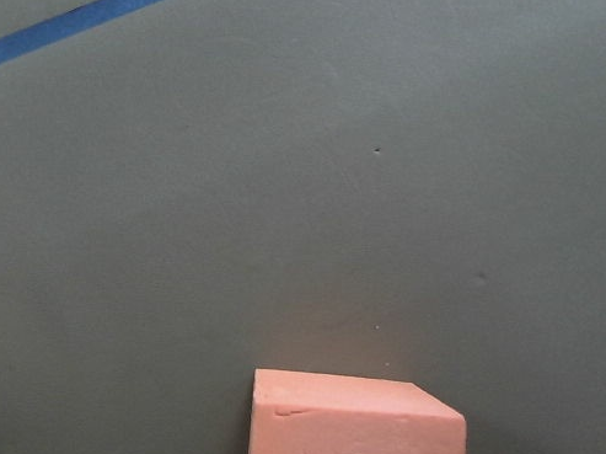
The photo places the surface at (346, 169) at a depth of 0.226 m.
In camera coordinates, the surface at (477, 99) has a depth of 0.233 m.
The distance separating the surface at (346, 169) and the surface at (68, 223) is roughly 0.110 m.
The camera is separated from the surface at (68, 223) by 0.216 m.
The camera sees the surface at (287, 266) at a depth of 0.221 m.
